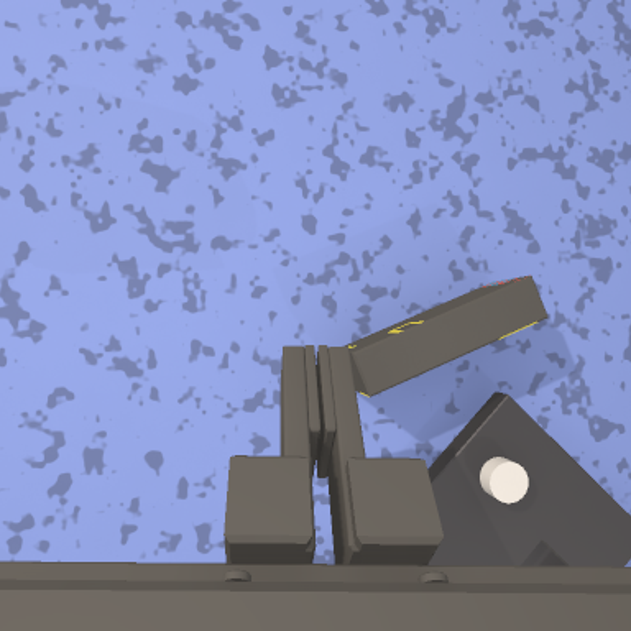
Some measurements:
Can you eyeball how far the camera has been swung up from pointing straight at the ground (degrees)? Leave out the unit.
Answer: 11
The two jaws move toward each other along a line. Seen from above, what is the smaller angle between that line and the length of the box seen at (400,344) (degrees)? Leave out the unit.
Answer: 24
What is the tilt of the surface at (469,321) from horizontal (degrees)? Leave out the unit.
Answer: 0
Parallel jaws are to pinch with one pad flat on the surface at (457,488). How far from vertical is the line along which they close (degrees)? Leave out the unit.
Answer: 0
